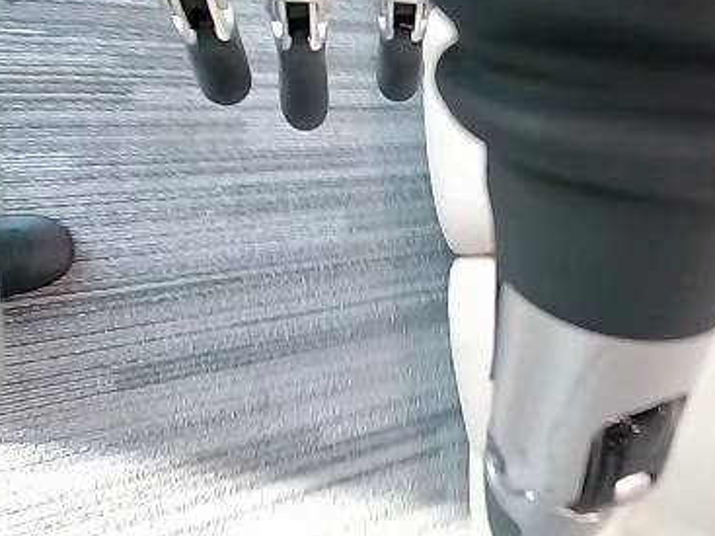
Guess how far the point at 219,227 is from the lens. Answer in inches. I'd estimate 23 in.
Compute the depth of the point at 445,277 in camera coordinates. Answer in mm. Around 688 mm.
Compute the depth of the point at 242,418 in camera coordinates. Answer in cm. It's about 60 cm away.
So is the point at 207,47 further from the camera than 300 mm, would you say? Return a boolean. False
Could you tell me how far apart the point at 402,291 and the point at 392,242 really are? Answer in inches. Just about 2 in.
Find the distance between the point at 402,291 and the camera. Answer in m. 0.67 m from the camera.
